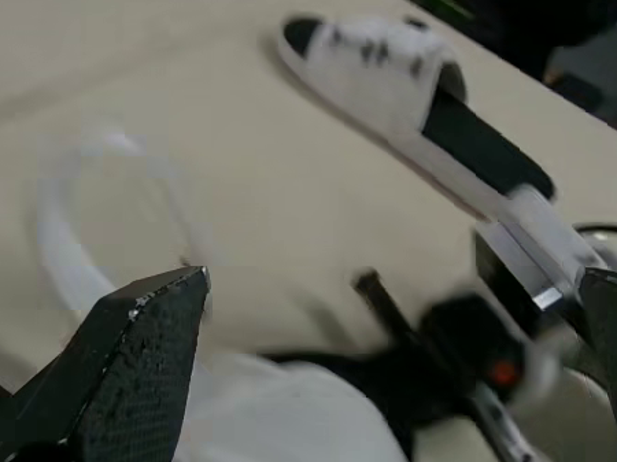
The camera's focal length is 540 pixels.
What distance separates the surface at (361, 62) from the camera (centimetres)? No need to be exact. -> 40 centimetres
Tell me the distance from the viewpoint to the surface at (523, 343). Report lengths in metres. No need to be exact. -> 0.21 metres
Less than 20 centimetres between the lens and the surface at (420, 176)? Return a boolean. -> False
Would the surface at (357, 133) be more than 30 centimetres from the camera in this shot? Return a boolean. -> True
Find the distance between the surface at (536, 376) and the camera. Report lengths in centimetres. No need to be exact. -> 22 centimetres
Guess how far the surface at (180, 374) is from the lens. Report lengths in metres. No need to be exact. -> 0.09 metres
